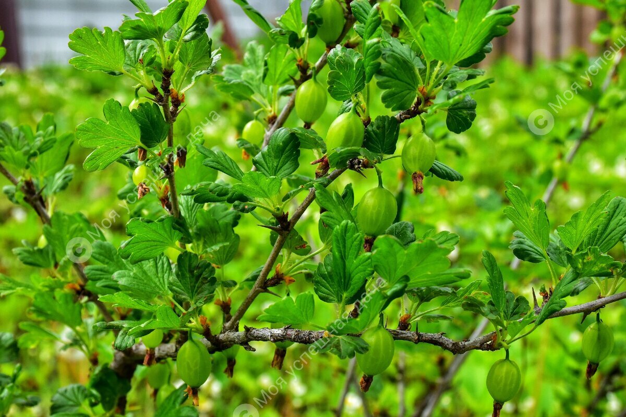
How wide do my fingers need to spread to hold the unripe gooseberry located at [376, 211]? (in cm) 1.4 centimetres.
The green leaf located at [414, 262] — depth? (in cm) 28.1 centimetres.
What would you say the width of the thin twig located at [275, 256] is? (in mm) 3 millimetres.
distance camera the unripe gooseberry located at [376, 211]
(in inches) 11.8 inches.
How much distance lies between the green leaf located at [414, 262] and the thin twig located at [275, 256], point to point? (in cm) 6.7 centimetres.
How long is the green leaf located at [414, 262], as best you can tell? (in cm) 3.2 centimetres.
